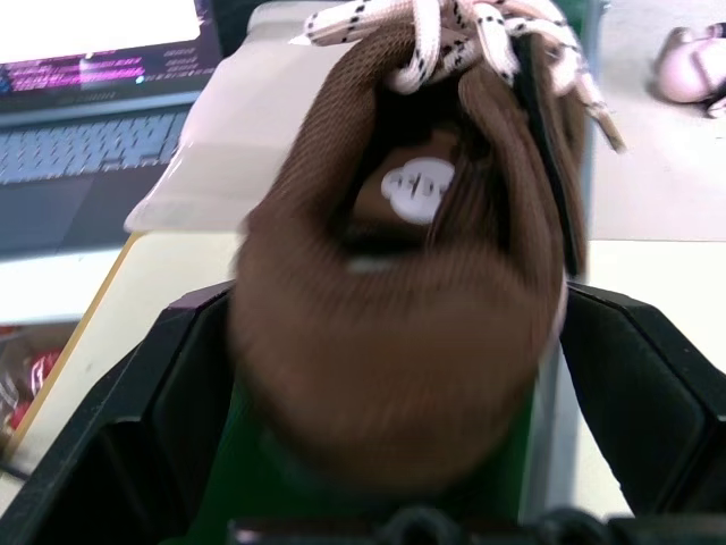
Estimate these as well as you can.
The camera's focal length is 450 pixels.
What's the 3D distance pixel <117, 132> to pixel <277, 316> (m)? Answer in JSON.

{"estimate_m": 0.469}

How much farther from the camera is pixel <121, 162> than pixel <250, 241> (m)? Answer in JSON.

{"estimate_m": 0.332}

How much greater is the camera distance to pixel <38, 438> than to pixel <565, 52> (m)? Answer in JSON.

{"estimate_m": 0.058}

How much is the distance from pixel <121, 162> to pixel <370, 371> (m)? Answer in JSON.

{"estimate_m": 0.428}

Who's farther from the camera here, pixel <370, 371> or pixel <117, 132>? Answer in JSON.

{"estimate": "pixel <117, 132>"}

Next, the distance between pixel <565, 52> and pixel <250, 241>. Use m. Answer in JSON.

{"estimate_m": 0.073}

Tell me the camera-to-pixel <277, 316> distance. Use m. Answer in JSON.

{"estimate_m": 0.070}

